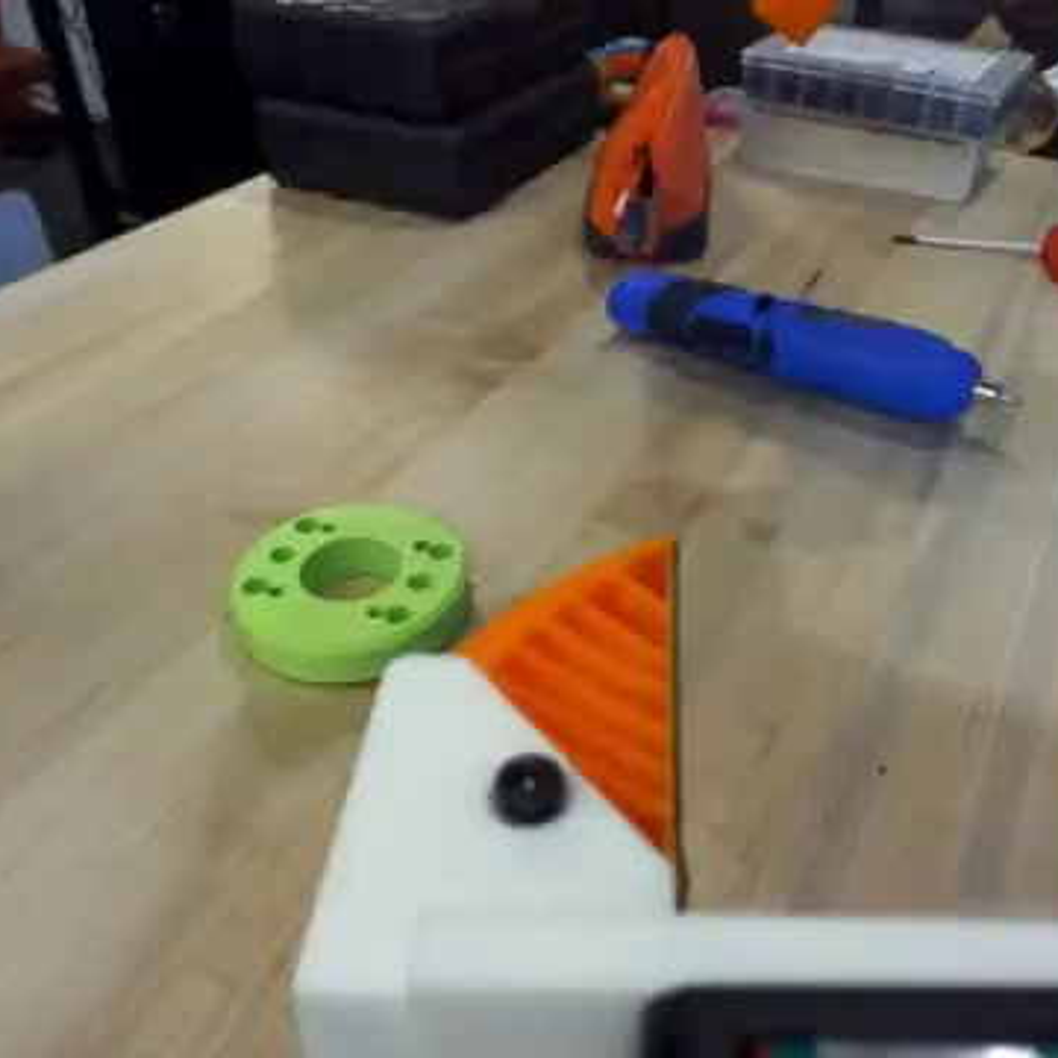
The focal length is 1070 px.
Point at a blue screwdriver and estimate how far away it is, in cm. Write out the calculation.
Location: (883, 365)
Edge pixels: (613, 288), (1011, 402)
Size in the image = sqrt((1011 - 613)**2 + (402 - 288)**2) = 414 px
Real size ~ 22.3 cm
Distance = focal length * real size / size in the image = 1070 * 22.3 / 414 = 57.6 cm
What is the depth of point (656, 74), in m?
0.696
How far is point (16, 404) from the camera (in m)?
0.528
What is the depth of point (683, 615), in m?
0.426
